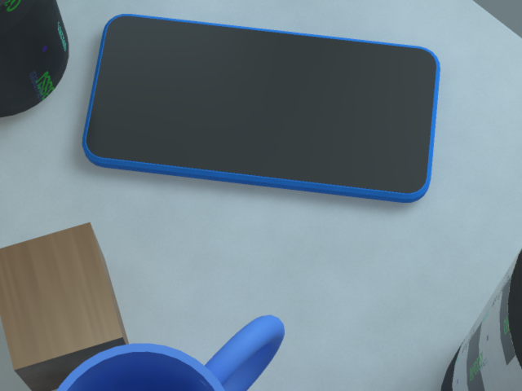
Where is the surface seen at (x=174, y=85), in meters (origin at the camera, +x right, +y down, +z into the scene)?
(-0.038, -0.049, 0.554)

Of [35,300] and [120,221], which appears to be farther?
[120,221]

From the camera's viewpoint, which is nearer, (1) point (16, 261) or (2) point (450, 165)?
(1) point (16, 261)

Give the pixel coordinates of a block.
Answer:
(57, 305)

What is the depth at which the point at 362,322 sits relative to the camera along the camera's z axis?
0.525 m

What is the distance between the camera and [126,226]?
0.540m

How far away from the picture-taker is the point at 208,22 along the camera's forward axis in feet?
1.885

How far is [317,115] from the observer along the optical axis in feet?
1.802

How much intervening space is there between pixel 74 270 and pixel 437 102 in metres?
0.179

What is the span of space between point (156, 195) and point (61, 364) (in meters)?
0.095

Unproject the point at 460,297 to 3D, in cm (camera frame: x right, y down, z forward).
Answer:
(8.4, 4.3, 52.9)

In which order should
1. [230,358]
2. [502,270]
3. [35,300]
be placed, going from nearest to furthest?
1. [230,358]
2. [35,300]
3. [502,270]

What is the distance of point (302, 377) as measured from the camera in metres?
0.517

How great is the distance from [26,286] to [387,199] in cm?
15.9

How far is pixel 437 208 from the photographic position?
54.3 centimetres

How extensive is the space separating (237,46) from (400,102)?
0.251 ft

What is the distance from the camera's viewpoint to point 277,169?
0.540 meters

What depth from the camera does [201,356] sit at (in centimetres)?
52.1
